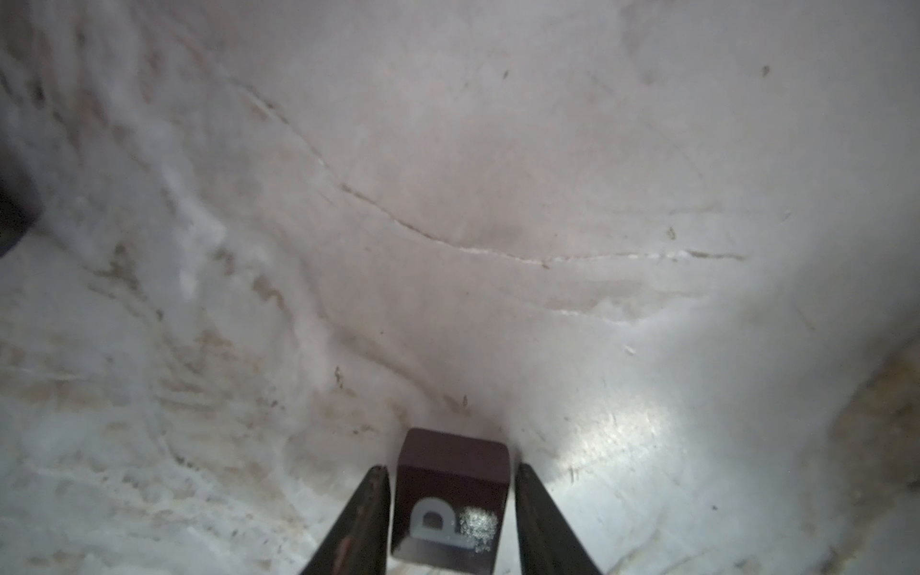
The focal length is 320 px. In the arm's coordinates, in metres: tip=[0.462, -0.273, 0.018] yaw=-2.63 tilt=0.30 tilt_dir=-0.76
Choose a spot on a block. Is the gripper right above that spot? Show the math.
Block: at (455, 470)
Where the gripper would land: (454, 481)
Offset right in the image ≈ 0.001 m
Offset up in the image ≈ 0.010 m
Image right, in the arm's axes = (cos(yaw), sin(yaw)) = (cos(-2.63), sin(-2.63)) = (-0.872, -0.490)
Image up, in the arm's axes = (-sin(yaw), cos(yaw)) = (0.490, -0.872)
Move = offset right × image right + offset up × image up = 0.001 × (-0.872, -0.490) + 0.010 × (0.490, -0.872) = (0.004, -0.009) m
Target = tip + move = (0.462, -0.273) + (0.004, -0.009) = (0.466, -0.282) m
Distance to move = √(0.004² + (-0.009)²) = 0.010 m
Lined up (within 0.02 m)? 0.010 < 0.02, so yes
